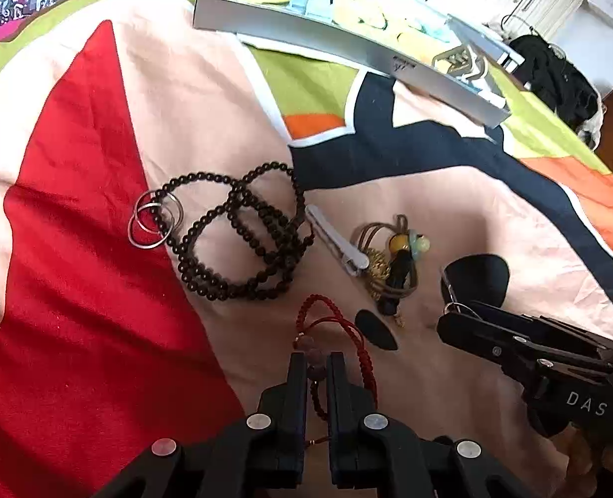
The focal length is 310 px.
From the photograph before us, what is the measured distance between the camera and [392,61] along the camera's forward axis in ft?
0.75

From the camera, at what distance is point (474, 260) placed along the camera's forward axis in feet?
0.78

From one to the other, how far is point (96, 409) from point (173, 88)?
198mm

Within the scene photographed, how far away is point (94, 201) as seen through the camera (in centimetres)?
14.4

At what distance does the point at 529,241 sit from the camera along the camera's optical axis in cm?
25.3

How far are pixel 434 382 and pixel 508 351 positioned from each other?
0.05m

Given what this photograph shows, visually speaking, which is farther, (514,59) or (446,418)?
(514,59)

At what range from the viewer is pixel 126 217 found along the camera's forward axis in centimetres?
15.2

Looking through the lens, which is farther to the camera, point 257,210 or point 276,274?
point 257,210

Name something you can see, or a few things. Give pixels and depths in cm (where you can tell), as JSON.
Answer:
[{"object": "red cord bracelet", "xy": [334, 331]}, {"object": "silver tray", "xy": [340, 42], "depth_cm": 21.0}, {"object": "white hair clip", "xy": [336, 242], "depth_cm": 19.7}]

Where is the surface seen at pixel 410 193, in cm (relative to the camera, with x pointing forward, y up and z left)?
(23.4, 4.6, -8.3)

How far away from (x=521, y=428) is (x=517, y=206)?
0.748 feet

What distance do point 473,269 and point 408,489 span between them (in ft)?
0.74

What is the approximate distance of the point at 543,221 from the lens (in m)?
0.27

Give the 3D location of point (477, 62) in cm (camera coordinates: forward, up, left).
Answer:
(23.4, 19.7, -17.1)

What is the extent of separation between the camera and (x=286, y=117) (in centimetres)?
21.3

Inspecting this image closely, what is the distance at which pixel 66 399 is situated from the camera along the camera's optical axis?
0.08 metres

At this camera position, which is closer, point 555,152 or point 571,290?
point 571,290
